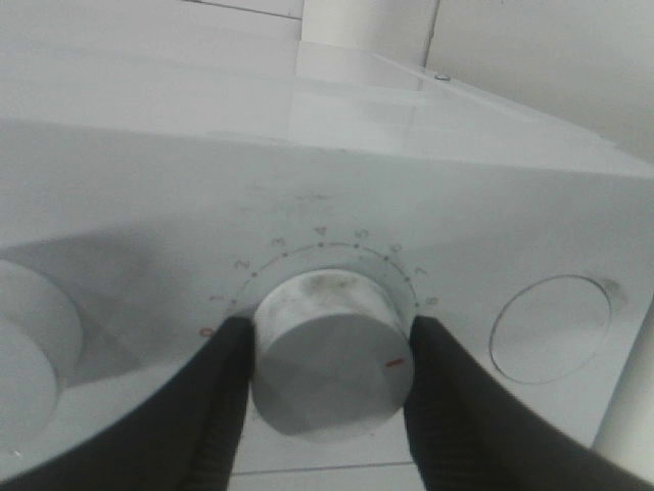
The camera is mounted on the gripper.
Range to the round button? -> Depth: 13.2 cm.
camera to the round white dial distance pls -> The depth is 10.4 cm.
Before grasping the round button, what lateral and vertical alignment move is needed? -> 5.8 cm right and 0.1 cm up, then it's aligned.
